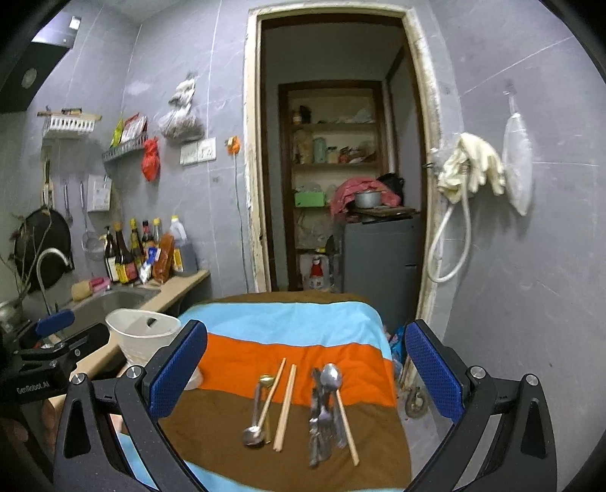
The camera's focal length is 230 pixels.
### how far away is the surface at [286, 192] from the spoon at pixel [253, 435]
No need to be exact. Write numbers in words.
one hundred ninety-five centimetres

### What's the distance from my viewpoint to the spoon at pixel [253, 435]? No need to be exact. Write numbers in words.
twenty-five centimetres

### Compared with the surface at [315, 87], is the surface at [185, 272] farther from the camera? Yes or no?
no

